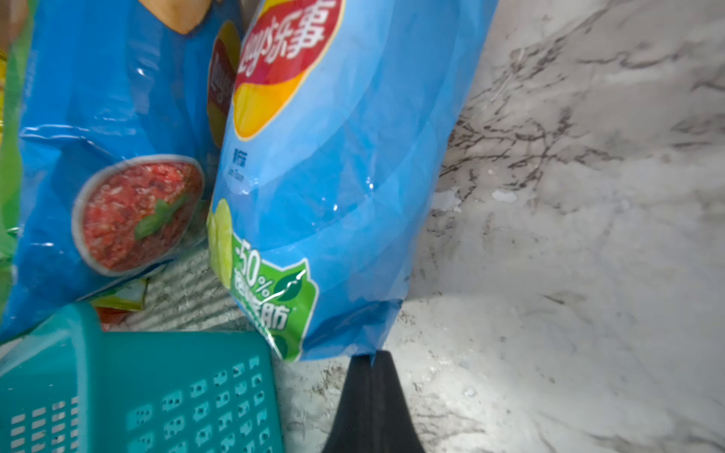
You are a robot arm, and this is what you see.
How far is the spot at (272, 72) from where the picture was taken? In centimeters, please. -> 9 centimeters
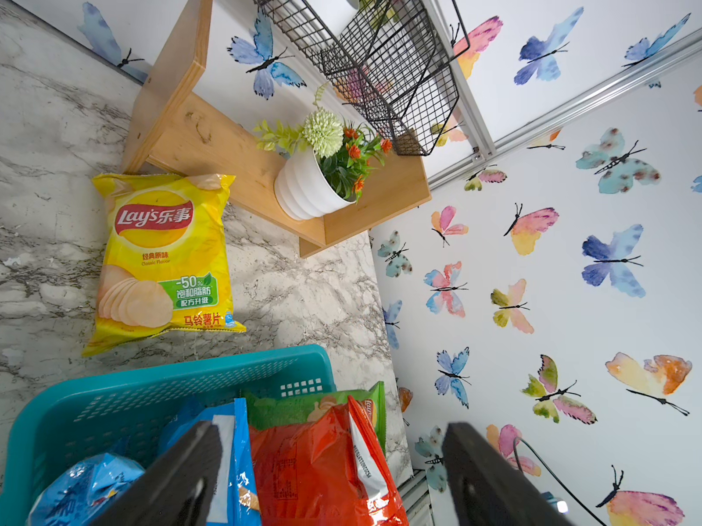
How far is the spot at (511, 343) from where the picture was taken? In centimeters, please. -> 76 centimeters
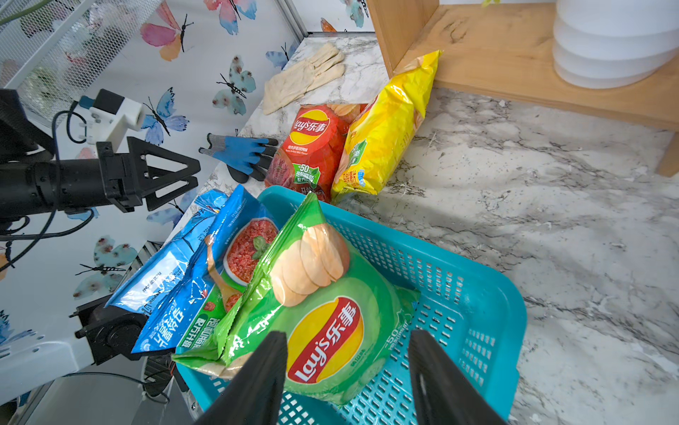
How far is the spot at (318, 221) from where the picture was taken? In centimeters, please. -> 19 centimeters
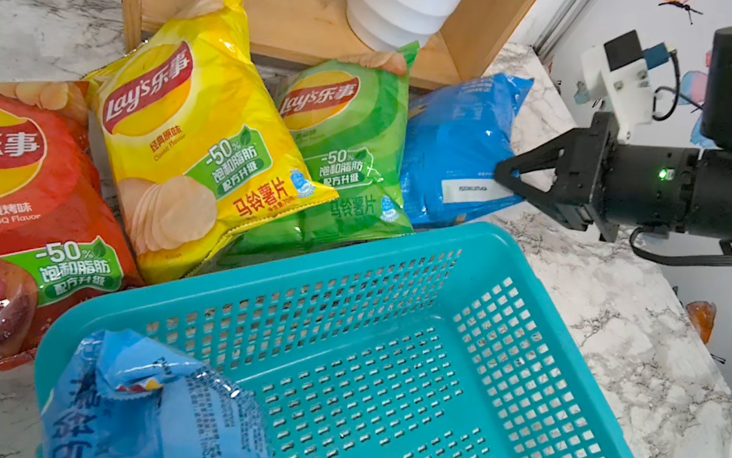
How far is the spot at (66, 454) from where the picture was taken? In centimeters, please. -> 16 centimeters
